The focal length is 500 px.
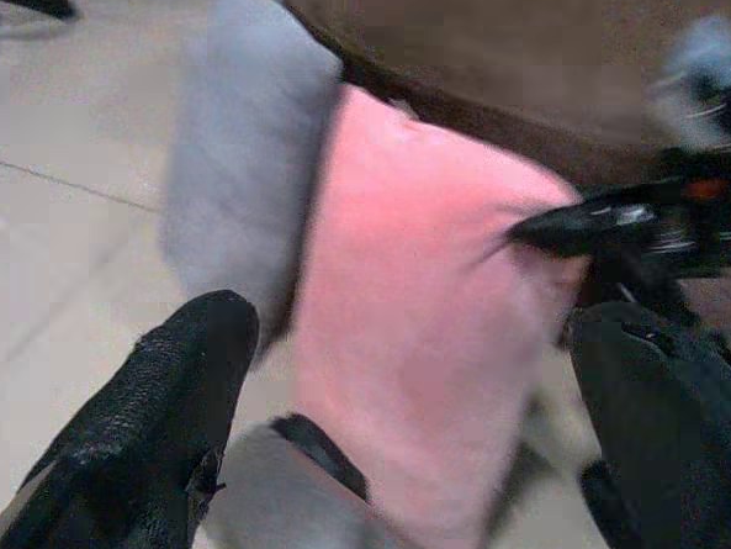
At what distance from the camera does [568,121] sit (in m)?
0.387

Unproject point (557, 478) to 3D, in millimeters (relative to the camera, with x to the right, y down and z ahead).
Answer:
(227, 240, 581)

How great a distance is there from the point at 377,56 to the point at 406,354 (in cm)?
27.2

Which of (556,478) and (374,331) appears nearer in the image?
(374,331)

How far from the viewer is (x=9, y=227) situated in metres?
0.858

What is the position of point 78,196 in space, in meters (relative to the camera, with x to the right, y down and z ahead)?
(-0.507, -0.137, 0.889)

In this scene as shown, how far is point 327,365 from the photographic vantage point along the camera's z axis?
1.713ft

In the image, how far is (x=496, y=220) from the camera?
1.223 ft

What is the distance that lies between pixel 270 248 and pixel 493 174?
0.932 ft

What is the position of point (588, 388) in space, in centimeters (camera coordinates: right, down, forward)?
(4.2, 2.1, 9.3)

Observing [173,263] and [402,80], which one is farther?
[173,263]

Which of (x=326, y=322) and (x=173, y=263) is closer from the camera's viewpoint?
(x=326, y=322)

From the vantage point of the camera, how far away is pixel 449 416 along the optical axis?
1.526 ft

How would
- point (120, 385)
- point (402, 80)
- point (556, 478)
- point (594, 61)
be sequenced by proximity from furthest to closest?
point (556, 478) → point (402, 80) → point (594, 61) → point (120, 385)

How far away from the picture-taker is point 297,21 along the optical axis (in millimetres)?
497

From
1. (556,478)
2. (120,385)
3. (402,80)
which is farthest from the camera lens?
(556,478)

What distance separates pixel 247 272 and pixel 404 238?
24.5cm

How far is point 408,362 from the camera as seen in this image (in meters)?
0.451

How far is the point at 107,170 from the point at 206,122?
499 millimetres

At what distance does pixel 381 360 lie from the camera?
18.43 inches

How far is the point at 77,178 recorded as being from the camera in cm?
91.5

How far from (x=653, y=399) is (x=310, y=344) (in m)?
0.477

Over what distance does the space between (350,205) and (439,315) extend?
0.123 meters
